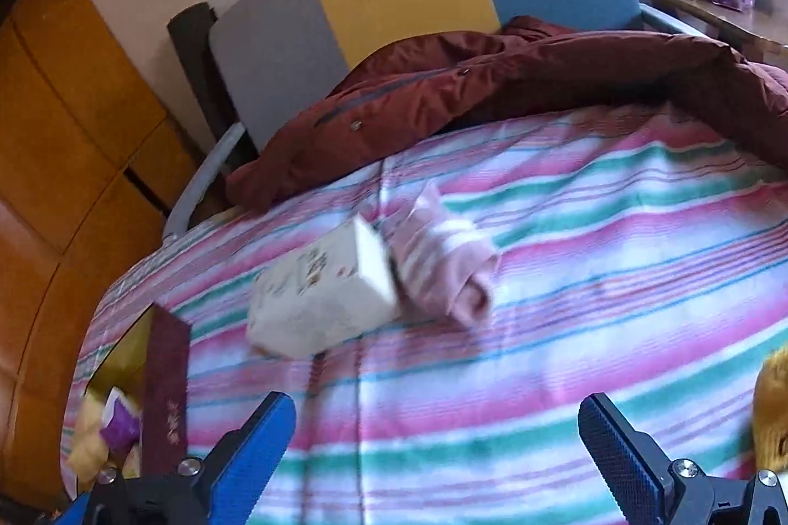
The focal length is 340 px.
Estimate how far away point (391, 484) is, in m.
0.166
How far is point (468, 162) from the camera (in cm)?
29.2
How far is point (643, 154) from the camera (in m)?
0.229
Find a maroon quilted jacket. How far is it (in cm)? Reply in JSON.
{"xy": [427, 84], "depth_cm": 29.4}
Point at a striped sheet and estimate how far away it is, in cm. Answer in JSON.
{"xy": [436, 487], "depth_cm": 16.0}
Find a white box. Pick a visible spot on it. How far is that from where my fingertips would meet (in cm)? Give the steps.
Where the fingertips would meet: pixel (439, 388), depth ~ 12.9 cm
White box: pixel (331, 289), depth ~ 18.4 cm
Forward = object depth - fingertip depth = 18.4 - 12.9 = 5.5 cm
Right of the fingertips ~ -5.9 cm
Down from the fingertips ~ -3.9 cm
Straight-line distance = sqrt(forward**2 + right**2 + down**2) = sqrt(5.5**2 + (-5.9)**2 + (-3.9)**2) = 9.0 cm
